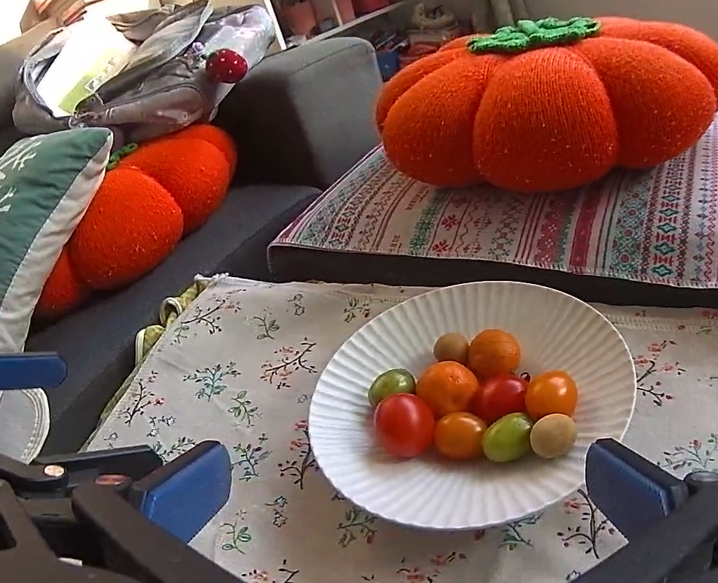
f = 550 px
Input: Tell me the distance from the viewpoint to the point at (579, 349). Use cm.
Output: 36.0 cm
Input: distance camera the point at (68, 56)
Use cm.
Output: 86.3 cm
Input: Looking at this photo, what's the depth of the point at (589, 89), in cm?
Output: 39.1 cm
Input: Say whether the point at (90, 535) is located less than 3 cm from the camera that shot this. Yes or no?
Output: No
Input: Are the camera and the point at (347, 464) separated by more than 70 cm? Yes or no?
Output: No
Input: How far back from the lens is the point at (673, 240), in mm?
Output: 387 mm
